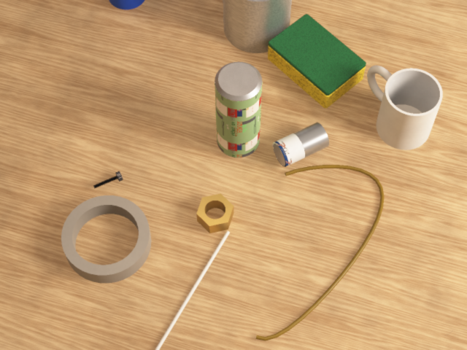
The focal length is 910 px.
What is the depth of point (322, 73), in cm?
112.9
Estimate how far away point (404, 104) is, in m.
1.144
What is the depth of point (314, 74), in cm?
112.9
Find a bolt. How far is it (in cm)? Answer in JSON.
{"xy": [110, 179], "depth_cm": 108.9}
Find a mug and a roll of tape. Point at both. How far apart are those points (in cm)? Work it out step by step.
Mug: pixel (408, 98), depth ~ 113.1 cm
Roll of tape: pixel (97, 210), depth ~ 106.2 cm
Gap in the image plane ~ 40.3 cm
Depth gap = 113.1 - 106.2 = 6.9 cm
Distance = sqrt(gap in the image plane**2 + depth gap**2) = sqrt(40.3**2 + 6.9**2) = 40.9 cm
